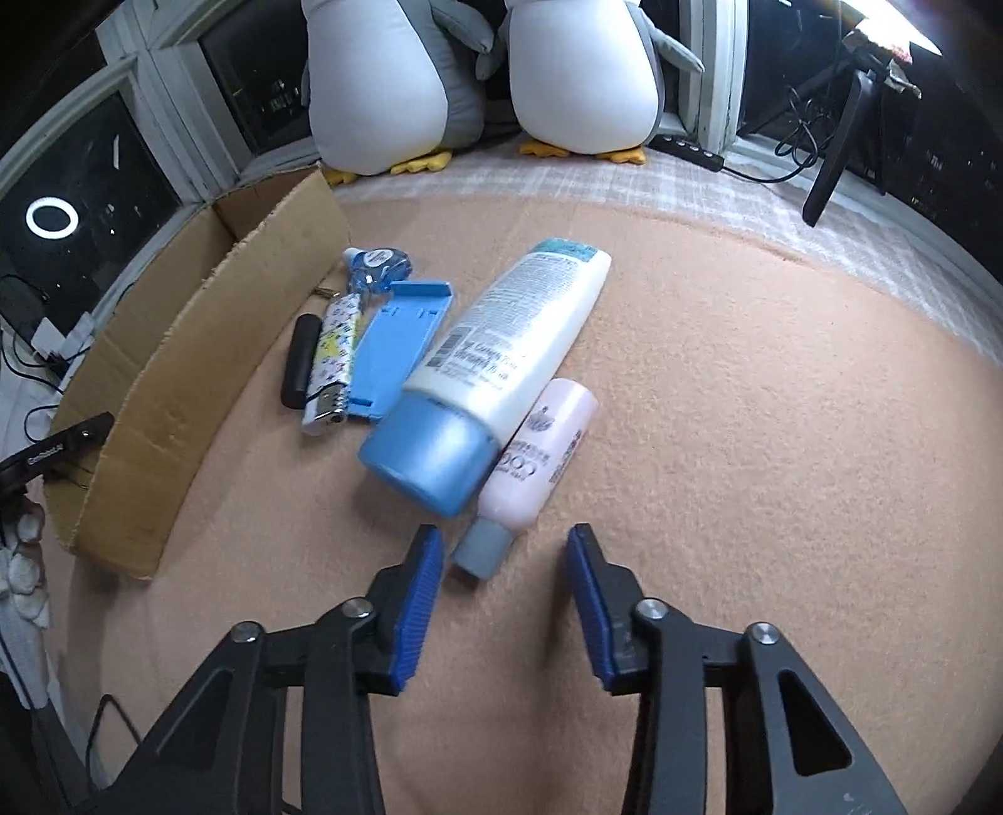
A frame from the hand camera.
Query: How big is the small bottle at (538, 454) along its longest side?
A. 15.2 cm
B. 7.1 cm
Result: B.
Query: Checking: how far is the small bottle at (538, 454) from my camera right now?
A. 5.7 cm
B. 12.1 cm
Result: B.
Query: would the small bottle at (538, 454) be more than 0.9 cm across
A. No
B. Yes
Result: B.
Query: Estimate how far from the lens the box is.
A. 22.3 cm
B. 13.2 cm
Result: B.
